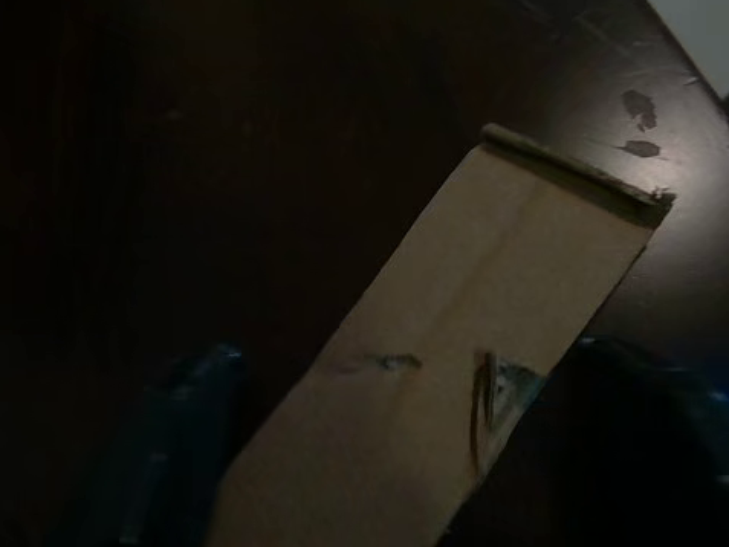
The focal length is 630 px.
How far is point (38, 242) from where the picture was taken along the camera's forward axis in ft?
0.42

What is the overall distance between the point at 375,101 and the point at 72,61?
75mm

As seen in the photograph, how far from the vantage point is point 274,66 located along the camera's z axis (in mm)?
141

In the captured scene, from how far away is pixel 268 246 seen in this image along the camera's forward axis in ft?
0.40

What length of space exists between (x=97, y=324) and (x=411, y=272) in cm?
6.1

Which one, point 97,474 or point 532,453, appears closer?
point 97,474

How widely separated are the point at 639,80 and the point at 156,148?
0.10m

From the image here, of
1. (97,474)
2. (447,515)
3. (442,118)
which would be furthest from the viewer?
(442,118)

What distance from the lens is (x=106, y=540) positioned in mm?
60

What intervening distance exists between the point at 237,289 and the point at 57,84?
0.07 meters

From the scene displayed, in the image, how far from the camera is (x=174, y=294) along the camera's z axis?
0.12 m

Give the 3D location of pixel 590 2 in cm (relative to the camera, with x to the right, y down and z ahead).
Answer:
(5.1, -6.1, 14.2)

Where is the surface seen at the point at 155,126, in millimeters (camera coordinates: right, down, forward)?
(-47, -33, 136)

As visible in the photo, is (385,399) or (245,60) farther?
(245,60)

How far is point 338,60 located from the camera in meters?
0.14

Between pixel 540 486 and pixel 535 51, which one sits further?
pixel 535 51

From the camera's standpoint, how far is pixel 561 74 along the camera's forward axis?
0.440 feet

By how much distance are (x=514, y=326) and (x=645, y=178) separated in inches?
1.72

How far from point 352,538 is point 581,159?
8.2 centimetres

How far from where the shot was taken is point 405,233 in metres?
0.12

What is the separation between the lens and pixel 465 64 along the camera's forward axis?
0.14 m

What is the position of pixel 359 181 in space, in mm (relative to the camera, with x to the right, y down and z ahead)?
(-1, -19, 127)

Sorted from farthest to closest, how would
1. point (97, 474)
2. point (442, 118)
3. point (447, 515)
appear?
point (442, 118)
point (447, 515)
point (97, 474)
